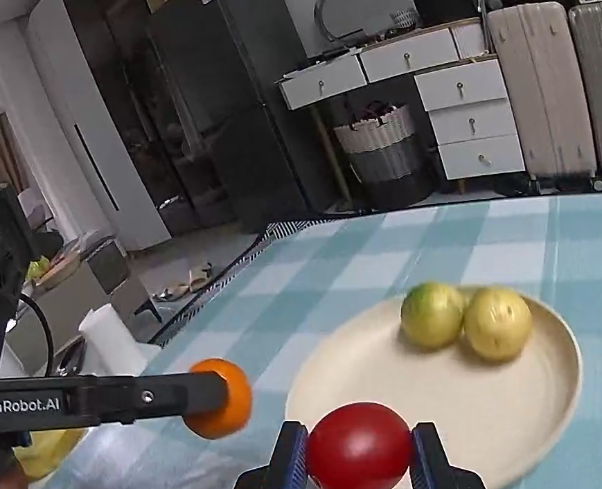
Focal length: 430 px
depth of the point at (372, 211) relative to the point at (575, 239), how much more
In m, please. 1.89
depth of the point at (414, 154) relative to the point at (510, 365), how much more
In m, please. 1.86
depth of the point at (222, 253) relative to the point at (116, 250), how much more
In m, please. 1.01
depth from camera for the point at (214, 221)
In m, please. 3.22
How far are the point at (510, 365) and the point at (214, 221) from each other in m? 3.09
